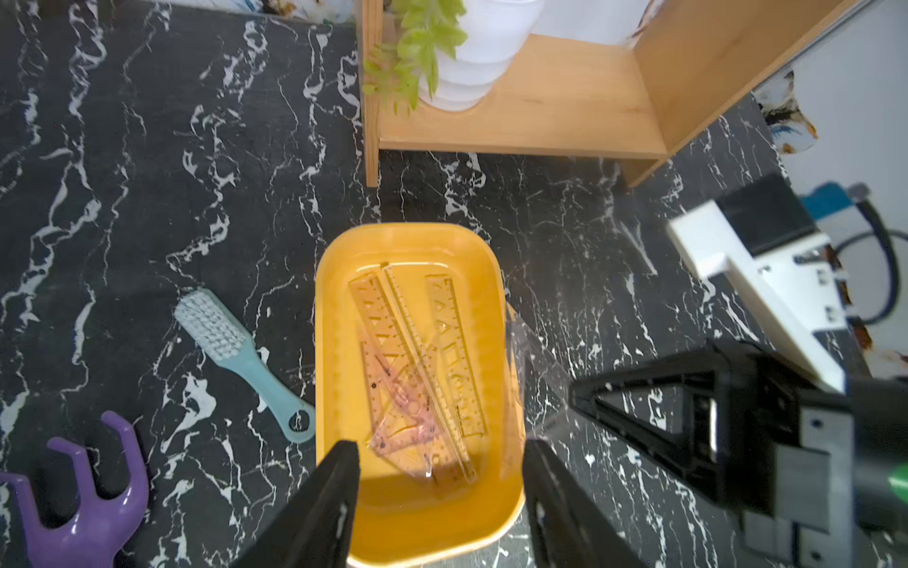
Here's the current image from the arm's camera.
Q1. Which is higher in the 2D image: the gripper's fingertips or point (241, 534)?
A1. the gripper's fingertips

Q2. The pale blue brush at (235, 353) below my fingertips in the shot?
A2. no

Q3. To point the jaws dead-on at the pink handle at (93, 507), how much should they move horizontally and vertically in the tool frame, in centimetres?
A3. left by 26.0 centimetres / down by 16.1 centimetres

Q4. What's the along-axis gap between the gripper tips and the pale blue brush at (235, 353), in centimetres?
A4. 15.8 centimetres

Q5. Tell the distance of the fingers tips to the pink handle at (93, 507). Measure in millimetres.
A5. 315 millimetres

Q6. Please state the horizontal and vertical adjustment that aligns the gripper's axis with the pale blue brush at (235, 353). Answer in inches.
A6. left by 7.2 inches / down by 3.7 inches

